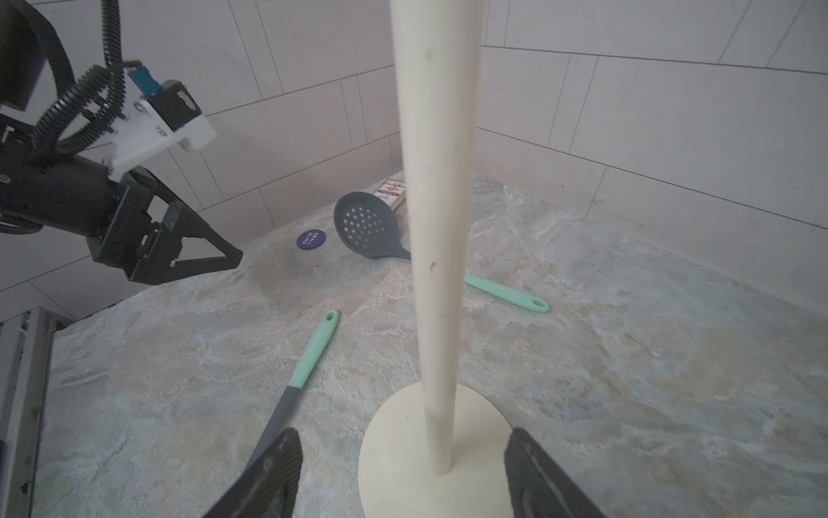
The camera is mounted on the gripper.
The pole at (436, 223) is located 6.6 cm from the end effector's fingertips.
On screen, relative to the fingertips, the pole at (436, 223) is higher.
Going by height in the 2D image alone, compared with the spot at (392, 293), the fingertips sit lower.
